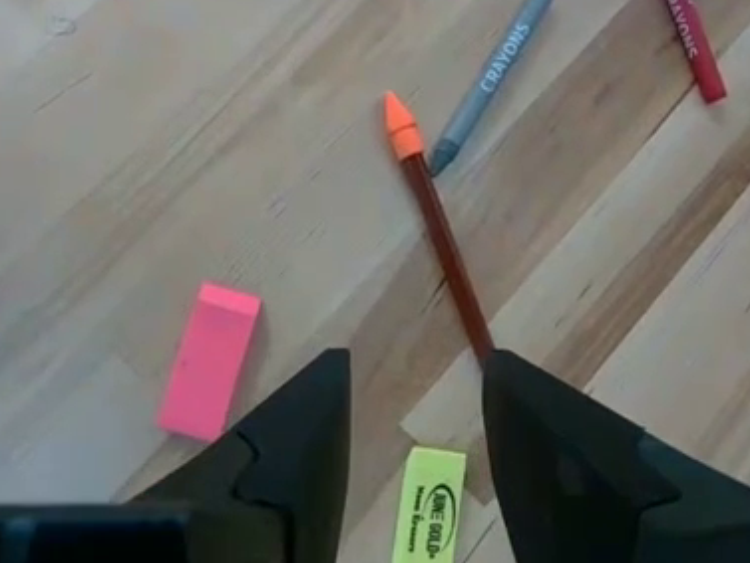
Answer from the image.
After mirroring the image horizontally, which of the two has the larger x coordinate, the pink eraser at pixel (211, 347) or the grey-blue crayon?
the pink eraser

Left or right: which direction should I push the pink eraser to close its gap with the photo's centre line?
right

